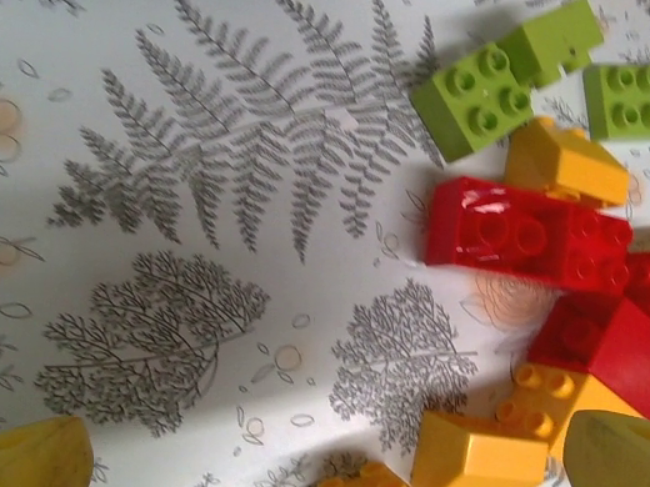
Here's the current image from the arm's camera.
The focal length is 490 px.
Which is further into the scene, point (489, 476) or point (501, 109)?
point (501, 109)
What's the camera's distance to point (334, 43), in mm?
185
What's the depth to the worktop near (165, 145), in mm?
165
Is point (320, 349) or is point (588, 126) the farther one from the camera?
point (588, 126)
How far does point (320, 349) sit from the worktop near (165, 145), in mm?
89
